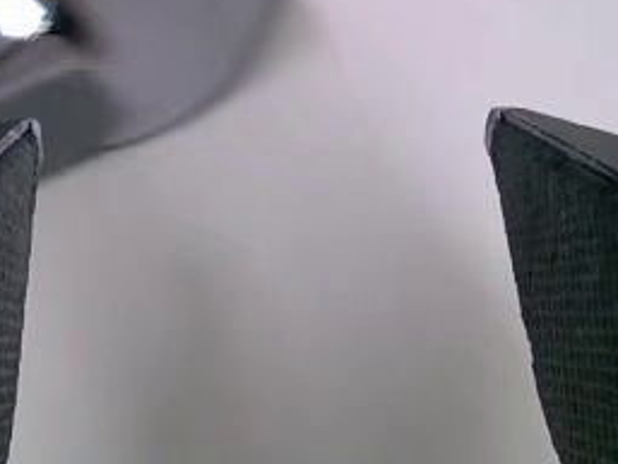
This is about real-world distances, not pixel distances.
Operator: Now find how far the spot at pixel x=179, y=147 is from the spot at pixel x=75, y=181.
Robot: Approx. 2.5 cm.
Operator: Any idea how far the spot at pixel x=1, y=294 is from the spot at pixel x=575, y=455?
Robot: Approx. 5.1 cm.
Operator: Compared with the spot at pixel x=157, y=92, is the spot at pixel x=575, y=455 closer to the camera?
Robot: Yes.
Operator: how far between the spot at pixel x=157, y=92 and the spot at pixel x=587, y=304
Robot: Approx. 14.4 cm.
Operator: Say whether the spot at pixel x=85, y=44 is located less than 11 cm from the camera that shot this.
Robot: No.
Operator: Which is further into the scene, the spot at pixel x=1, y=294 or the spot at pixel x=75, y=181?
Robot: The spot at pixel x=75, y=181.
